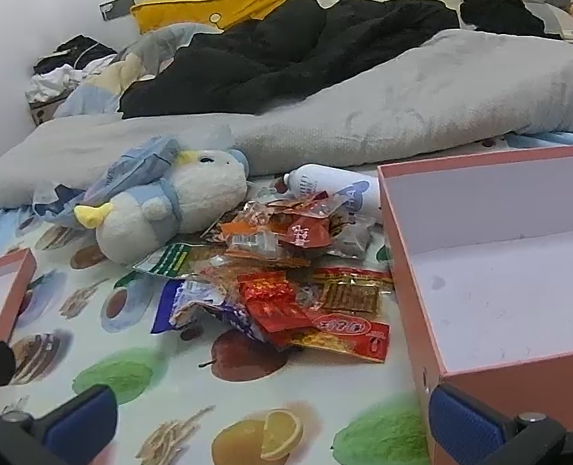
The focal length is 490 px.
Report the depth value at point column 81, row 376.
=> 48.0 cm
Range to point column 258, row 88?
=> 87.3 cm
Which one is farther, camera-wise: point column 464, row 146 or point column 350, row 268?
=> point column 464, row 146
